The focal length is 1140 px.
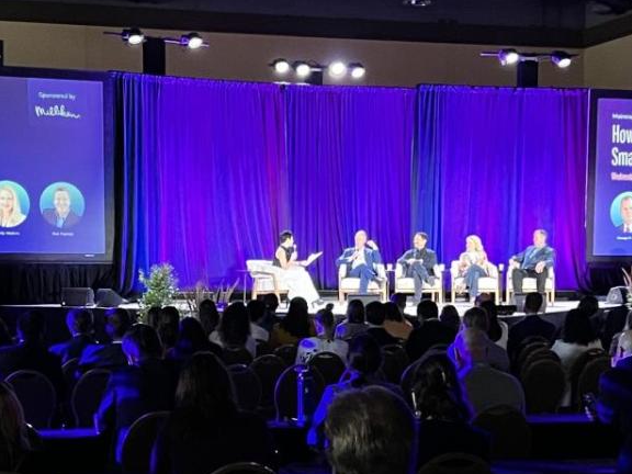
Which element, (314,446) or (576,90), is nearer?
(314,446)

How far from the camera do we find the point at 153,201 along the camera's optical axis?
620 inches

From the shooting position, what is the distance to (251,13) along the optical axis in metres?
18.2

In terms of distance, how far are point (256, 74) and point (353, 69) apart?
1.73 meters

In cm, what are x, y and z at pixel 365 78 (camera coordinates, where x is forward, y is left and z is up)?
(1884, -83, 263)

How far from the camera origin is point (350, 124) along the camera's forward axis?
56.5ft

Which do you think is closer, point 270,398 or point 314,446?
point 314,446

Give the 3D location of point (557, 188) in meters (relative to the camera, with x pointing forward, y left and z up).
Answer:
(17.38, -3.70, 0.75)

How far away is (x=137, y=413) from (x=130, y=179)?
10.4m

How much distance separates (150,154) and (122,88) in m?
0.99

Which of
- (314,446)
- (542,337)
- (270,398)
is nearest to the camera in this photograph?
(314,446)

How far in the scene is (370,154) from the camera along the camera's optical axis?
1736 centimetres

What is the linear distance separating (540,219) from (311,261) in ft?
12.2

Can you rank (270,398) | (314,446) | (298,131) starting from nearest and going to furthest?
(314,446) → (270,398) → (298,131)

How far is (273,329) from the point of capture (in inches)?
350

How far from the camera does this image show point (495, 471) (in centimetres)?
464

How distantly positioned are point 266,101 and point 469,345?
10.5m

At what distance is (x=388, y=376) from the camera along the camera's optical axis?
24.3 ft

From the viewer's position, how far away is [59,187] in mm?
14293

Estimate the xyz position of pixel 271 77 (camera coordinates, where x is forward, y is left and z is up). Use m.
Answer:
(18.32, 0.72, 2.57)

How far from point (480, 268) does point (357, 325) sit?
311 inches

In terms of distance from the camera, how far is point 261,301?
9.51 m

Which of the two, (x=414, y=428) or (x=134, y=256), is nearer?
(x=414, y=428)
